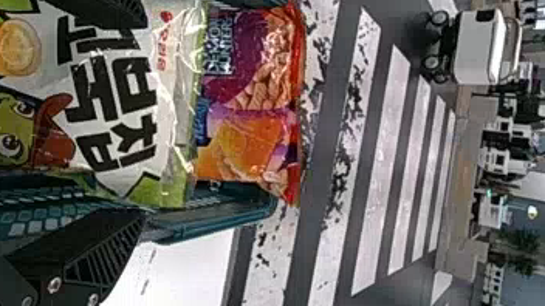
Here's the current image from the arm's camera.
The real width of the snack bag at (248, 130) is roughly 82 millimeters.
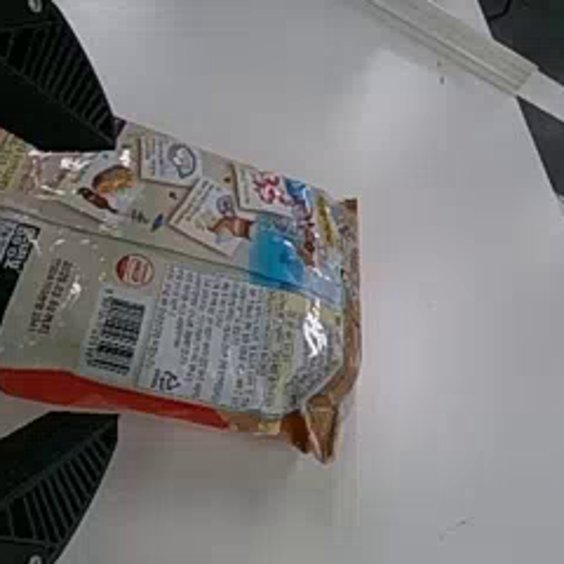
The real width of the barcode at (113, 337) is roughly 17 millimeters.
